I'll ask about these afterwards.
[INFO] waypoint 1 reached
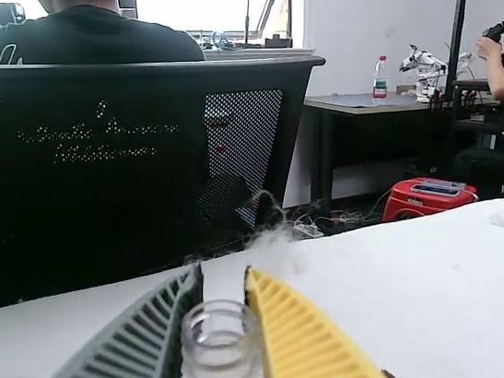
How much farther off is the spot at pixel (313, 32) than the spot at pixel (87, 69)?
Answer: ~212.2 centimeters
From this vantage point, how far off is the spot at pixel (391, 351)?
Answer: ~27.8 centimeters
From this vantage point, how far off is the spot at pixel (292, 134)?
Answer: ~54.5 centimeters
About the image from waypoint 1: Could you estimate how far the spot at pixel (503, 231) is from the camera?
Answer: ~45.6 centimeters
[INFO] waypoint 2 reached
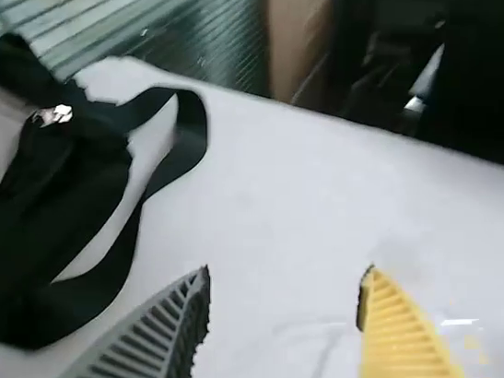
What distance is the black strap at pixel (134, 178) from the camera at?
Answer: ~41.5 centimeters
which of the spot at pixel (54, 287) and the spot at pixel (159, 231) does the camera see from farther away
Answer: The spot at pixel (159, 231)
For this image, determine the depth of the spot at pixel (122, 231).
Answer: ~36.9 centimeters
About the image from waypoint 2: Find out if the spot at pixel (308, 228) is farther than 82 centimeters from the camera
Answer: No
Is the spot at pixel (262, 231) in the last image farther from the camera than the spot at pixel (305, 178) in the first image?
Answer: No
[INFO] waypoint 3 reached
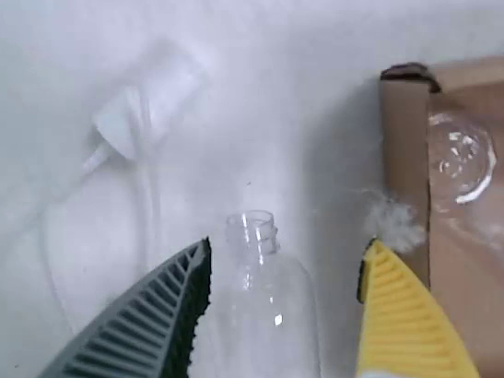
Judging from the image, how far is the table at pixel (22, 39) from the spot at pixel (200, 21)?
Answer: ~6.9 centimeters
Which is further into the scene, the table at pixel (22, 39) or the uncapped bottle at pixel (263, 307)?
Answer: The uncapped bottle
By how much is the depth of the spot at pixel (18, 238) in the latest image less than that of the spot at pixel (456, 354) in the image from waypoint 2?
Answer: 12.9 centimeters
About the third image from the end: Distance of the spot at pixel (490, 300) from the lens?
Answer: ~33.2 centimeters
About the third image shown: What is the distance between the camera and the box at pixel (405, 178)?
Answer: ~14.9 centimeters
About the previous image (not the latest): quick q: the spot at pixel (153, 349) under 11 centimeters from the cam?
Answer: Yes
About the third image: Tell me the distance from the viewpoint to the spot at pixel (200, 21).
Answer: ~15.8 centimeters
